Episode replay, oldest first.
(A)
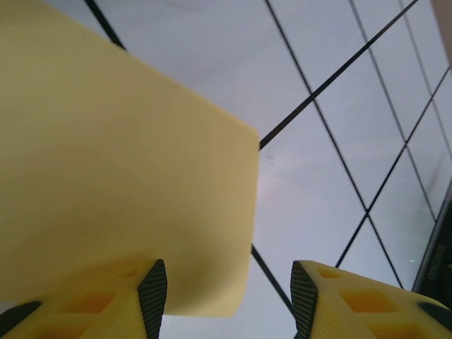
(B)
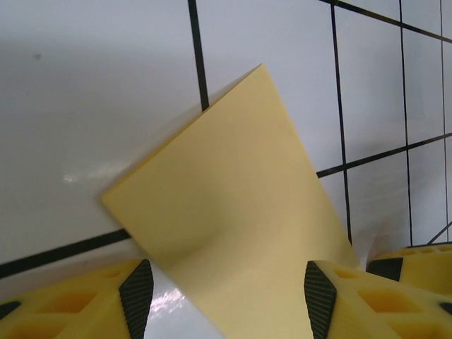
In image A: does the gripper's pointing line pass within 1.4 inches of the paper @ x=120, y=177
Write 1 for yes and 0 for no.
0
